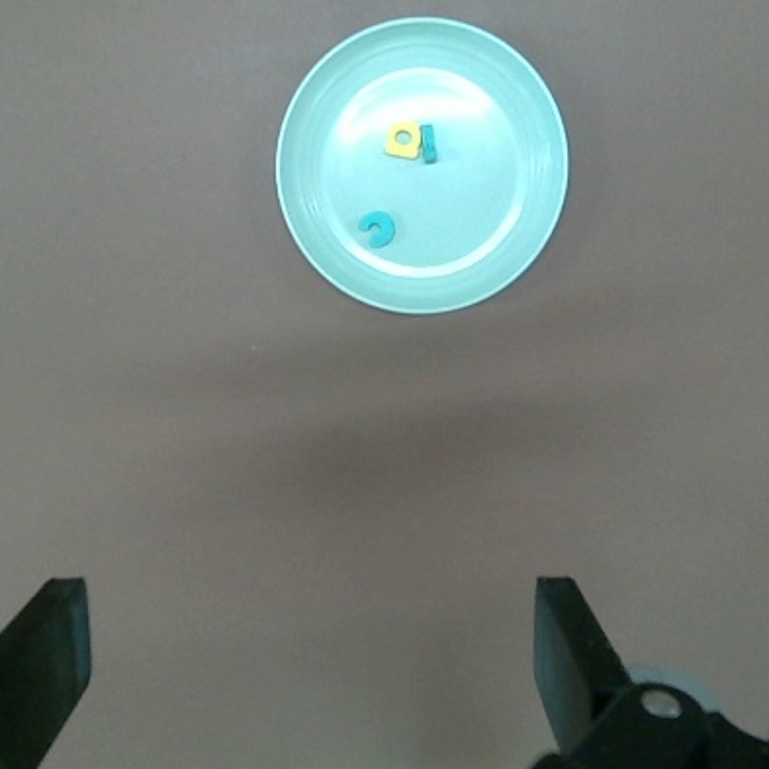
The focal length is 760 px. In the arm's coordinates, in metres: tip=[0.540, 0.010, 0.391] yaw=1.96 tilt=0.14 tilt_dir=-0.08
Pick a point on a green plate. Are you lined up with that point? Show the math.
Green plate: pixel (419, 229)
Where the gripper would land: (380, 284)
Offset right in the picture ~ 0.028 m
Offset up in the picture ~ 0.037 m
Picture right, in the arm's axes = (cos(yaw), sin(yaw)) = (cos(1.96), sin(1.96)) = (-0.379, 0.925)
Picture up, in the arm's axes = (-sin(yaw), cos(yaw)) = (-0.925, -0.379)
Move = offset right * picture right + offset up * picture up = 0.028 * (-0.379, 0.925) + 0.037 * (-0.925, -0.379) = (-0.045, 0.012) m
Goal = tip + move = (0.540, 0.010) + (-0.045, 0.012) = (0.495, 0.022) m
Length of the move = sqrt((-0.045)**2 + 0.012**2) = 0.047 m
Lined up (within 0.02 m)? 0.047 >= 0.02, so no
